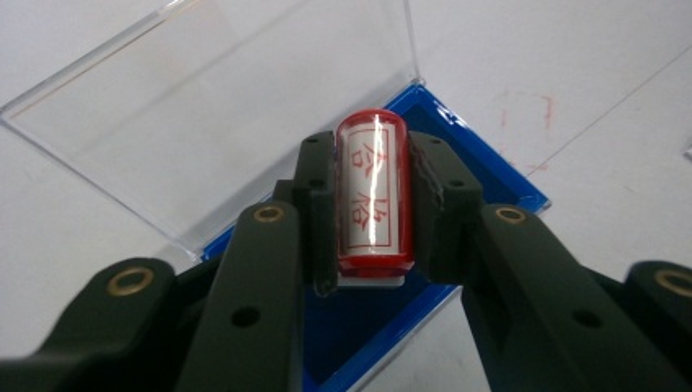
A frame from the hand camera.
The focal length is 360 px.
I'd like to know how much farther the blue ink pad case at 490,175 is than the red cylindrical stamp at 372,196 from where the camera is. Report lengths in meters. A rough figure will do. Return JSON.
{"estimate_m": 0.06}
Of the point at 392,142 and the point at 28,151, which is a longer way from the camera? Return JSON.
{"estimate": "point at 28,151"}
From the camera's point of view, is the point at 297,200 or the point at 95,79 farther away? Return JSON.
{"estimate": "point at 95,79"}
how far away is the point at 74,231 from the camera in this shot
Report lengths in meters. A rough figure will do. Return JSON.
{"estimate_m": 0.18}
